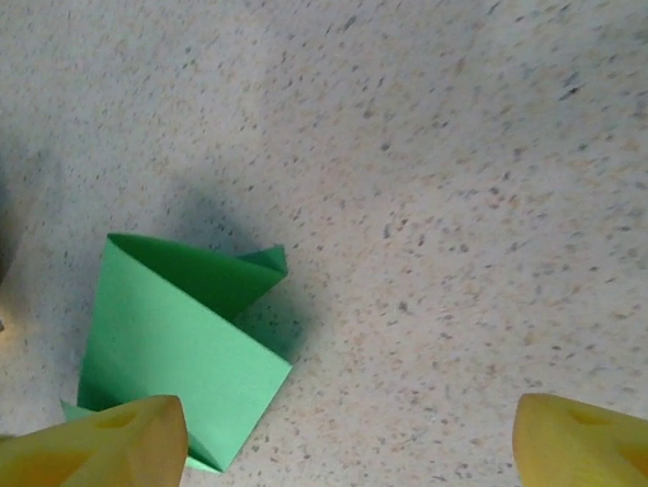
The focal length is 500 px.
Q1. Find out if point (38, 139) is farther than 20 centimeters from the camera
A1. Yes.

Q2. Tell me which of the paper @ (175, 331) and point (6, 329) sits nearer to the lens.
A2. The paper @ (175, 331).

